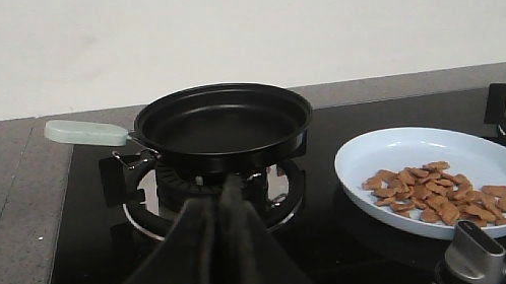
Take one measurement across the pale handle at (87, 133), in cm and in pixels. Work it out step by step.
Physical span ≈ 6.5 cm
Edge pixels: (44, 130), (129, 136)
Span in pixels = √((129 - 44)² + (136 - 130)²) = 85 px
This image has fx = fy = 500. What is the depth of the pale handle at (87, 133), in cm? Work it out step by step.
Depth = focal length × physical span / span in pixels = 500 × 6.5 / 85 = 38.2 cm
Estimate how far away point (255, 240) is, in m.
0.096
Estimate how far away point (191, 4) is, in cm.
69.1
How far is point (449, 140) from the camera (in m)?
0.540
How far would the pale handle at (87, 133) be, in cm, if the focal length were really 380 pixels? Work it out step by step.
Depth = focal length × physical span / span in pixels = 380 × 6.5 / 85 = 29.1 cm
